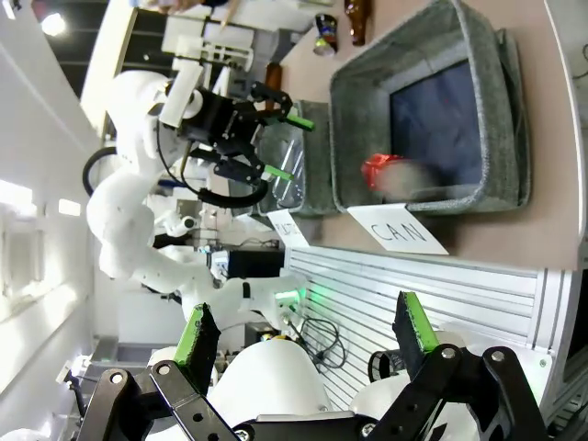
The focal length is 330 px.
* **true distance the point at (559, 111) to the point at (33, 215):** 3.90m
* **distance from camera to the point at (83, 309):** 4.72m
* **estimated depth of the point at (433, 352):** 0.10m
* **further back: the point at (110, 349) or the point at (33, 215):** The point at (110, 349)
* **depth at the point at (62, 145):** 3.52m
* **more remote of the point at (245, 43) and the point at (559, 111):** The point at (245, 43)
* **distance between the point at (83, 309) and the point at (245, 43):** 5.11m
